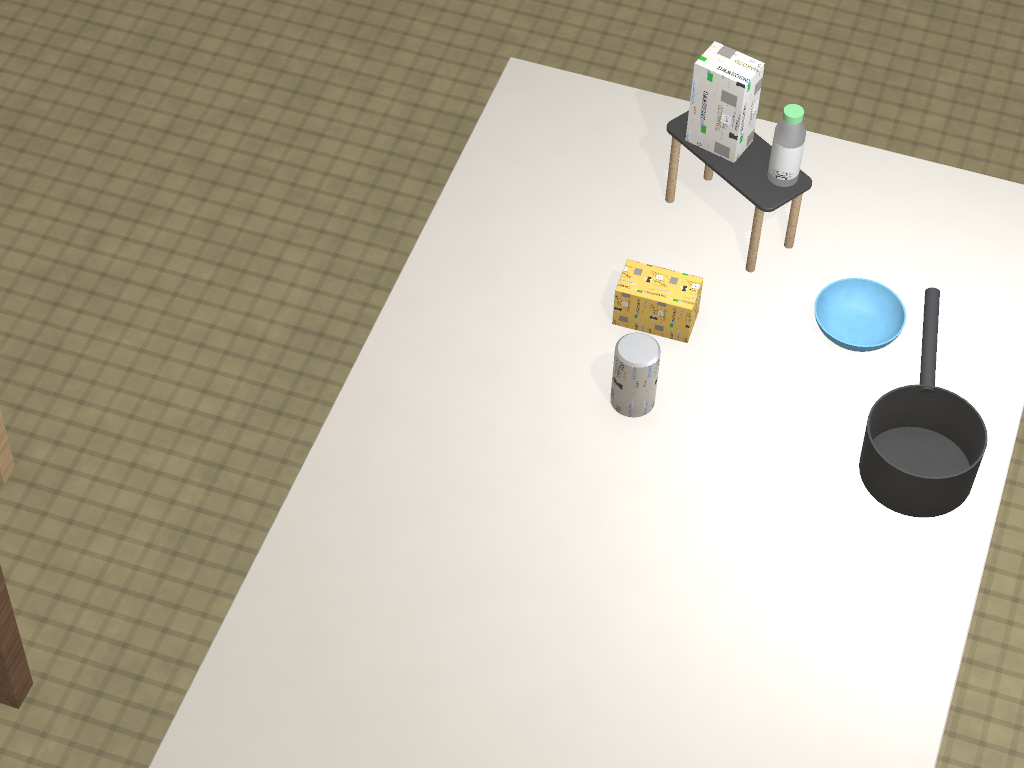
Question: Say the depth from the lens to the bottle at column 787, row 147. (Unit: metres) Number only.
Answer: 3.22

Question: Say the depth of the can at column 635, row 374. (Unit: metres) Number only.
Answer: 3.11

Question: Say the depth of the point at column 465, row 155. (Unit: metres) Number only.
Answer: 3.53

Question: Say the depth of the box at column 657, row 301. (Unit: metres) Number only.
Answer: 3.24

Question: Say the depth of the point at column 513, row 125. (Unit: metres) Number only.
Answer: 3.58

